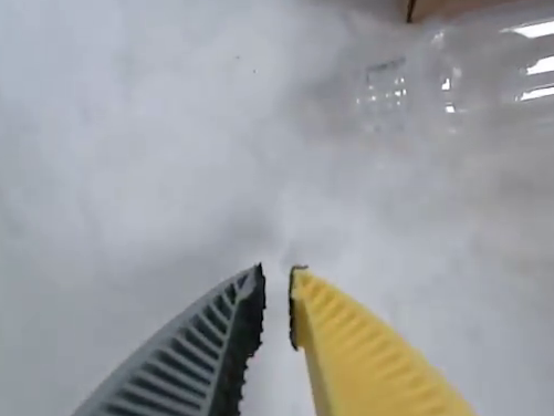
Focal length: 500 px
sensor-to-surface at (441, 190) distance ... 5.9 in
the loose bottle at pixel (549, 60) to the surface at (40, 80) straight line ... 6.6 in
camera proximity the surface at (434, 414) vs the loose bottle at pixel (549, 60) ... The surface at (434, 414)
